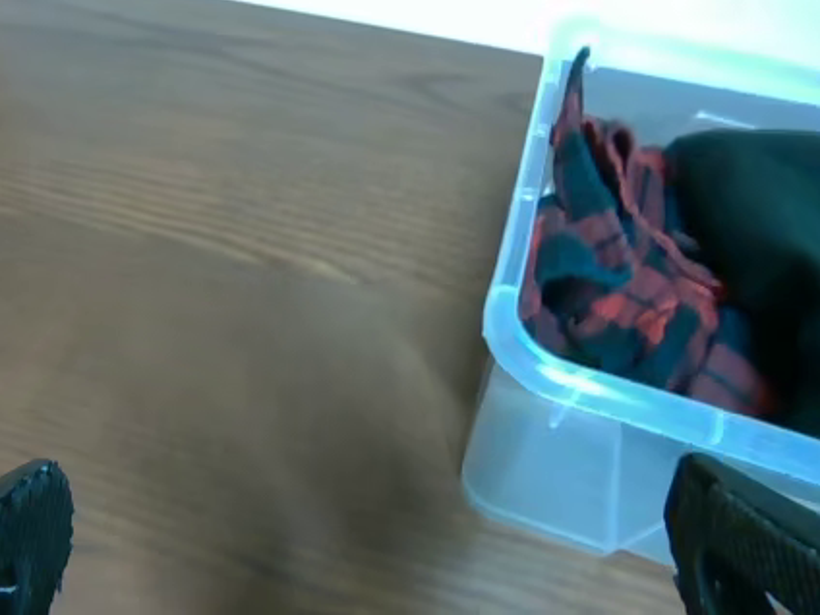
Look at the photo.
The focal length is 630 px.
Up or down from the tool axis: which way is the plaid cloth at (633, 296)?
Down
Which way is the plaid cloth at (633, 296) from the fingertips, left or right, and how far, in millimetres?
Right: 113 millimetres
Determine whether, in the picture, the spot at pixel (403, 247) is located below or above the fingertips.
Above
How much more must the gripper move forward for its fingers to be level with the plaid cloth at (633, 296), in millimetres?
154 millimetres
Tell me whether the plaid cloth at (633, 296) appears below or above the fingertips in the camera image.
Above
